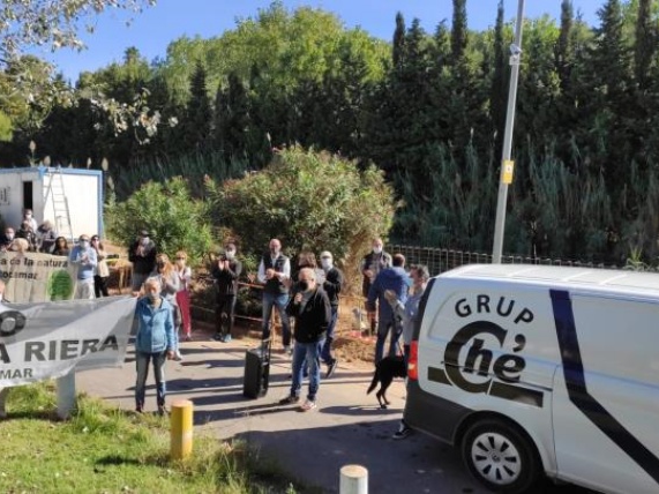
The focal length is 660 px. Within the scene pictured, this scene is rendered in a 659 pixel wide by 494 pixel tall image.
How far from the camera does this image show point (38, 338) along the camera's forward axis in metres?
7.10

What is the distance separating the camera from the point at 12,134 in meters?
55.6

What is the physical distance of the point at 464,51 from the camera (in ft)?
90.5

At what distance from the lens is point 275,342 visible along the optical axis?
11831 millimetres

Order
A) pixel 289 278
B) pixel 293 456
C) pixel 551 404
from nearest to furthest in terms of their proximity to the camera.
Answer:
1. pixel 551 404
2. pixel 293 456
3. pixel 289 278

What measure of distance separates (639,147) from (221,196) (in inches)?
587

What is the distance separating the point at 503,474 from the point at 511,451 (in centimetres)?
23

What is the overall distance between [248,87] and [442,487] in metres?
38.6

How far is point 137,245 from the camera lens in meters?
12.5

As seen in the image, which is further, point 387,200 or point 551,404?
point 387,200

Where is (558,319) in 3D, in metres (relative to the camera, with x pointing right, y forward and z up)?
(1.89, 5.57, -0.60)

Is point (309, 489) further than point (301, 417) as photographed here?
No

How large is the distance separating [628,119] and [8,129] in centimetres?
5541

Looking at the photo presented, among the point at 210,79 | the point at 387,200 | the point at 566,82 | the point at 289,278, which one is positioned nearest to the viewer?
the point at 289,278

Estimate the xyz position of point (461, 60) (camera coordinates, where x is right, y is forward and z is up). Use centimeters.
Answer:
(533, 2713, 757)

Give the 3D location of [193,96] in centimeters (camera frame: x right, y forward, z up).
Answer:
(-838, 4016, 926)

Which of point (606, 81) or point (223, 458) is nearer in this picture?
point (223, 458)

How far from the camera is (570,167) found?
22926 millimetres

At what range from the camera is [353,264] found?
15.1 meters

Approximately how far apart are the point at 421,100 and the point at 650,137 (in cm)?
906

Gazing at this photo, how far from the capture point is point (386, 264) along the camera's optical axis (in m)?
11.6

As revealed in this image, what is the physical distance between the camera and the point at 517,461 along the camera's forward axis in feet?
18.8

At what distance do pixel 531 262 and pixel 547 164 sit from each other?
22.2 ft
